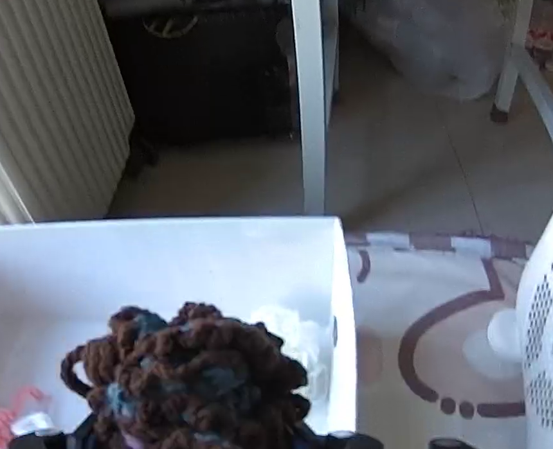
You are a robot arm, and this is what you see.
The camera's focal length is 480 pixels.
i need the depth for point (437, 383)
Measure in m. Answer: Estimated at 0.321 m.
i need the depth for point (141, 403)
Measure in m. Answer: Estimated at 0.090 m.
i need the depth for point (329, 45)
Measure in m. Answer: Estimated at 0.696 m.
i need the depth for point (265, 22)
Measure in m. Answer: Estimated at 0.647 m.
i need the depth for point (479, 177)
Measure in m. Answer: Estimated at 0.729 m.
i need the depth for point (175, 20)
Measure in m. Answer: Estimated at 0.654 m.
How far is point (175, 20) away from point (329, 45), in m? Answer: Roughly 0.231 m in a straight line.
